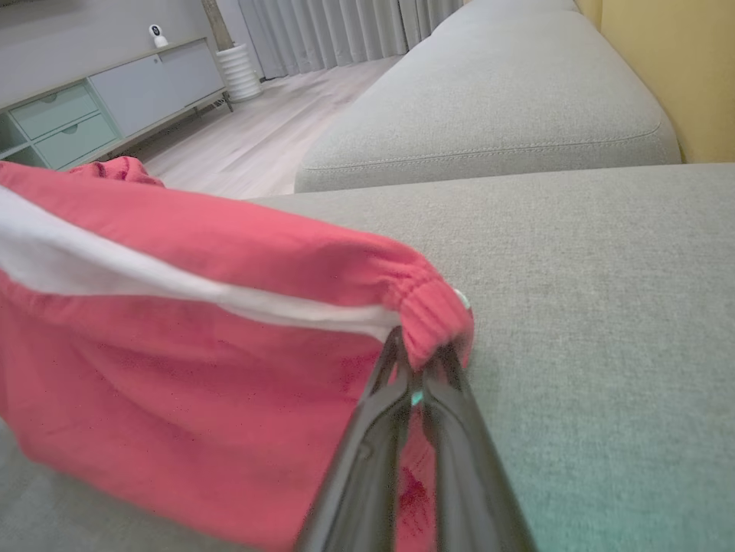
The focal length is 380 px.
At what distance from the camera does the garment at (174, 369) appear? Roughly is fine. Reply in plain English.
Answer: Its depth is about 0.15 meters.
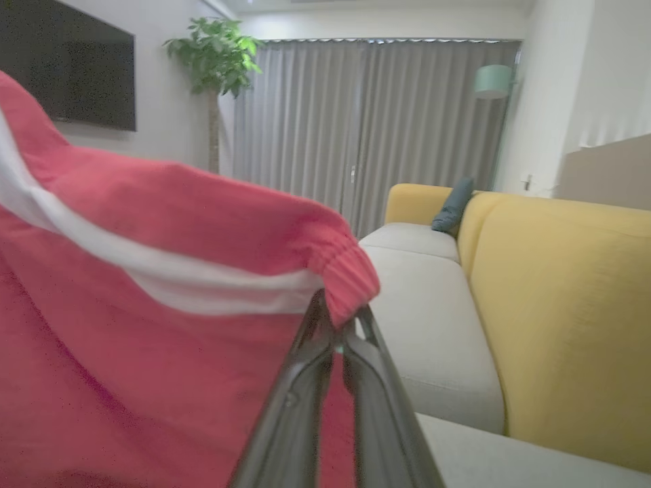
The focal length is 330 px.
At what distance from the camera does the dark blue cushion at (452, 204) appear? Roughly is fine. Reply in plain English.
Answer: Its depth is about 2.36 meters.
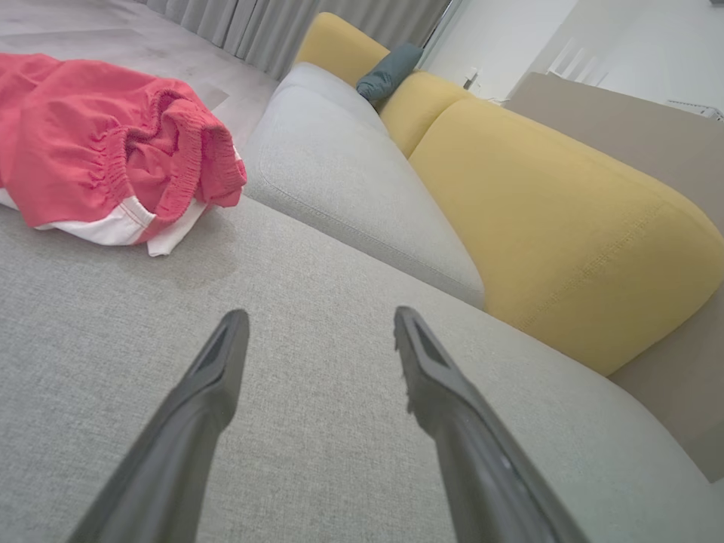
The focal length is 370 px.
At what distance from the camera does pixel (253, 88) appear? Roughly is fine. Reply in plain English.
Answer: Its depth is about 2.68 meters.
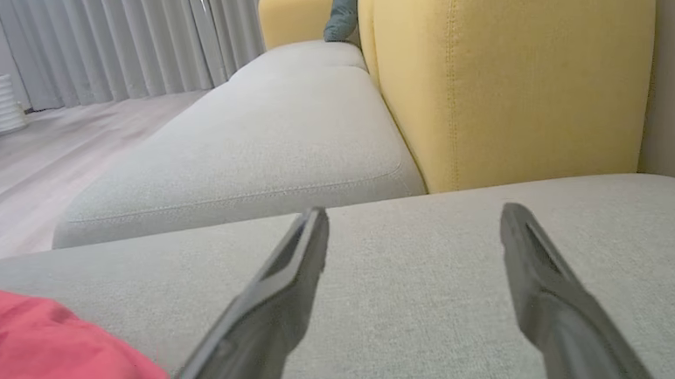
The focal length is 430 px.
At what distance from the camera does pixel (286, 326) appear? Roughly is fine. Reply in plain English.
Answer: Its depth is about 0.08 meters.
